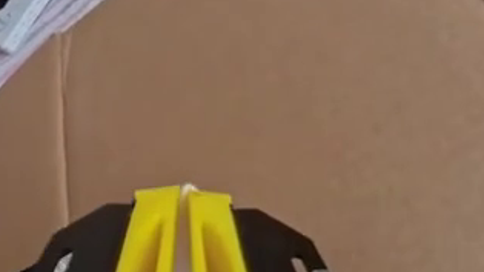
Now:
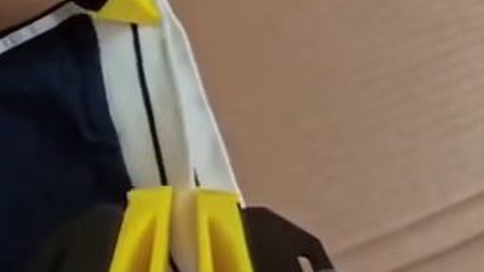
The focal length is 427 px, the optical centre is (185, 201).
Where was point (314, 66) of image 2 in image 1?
out of view
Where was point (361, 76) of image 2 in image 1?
out of view
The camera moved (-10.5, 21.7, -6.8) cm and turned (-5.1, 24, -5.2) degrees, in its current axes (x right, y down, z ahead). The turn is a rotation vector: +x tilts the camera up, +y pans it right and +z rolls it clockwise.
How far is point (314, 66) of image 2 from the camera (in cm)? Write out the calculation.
Same point in image 1: out of view, so can't triangulate
Depth: about 45.0 cm
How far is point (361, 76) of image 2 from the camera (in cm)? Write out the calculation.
Same point in image 1: out of view, so can't triangulate
Depth: about 43.7 cm
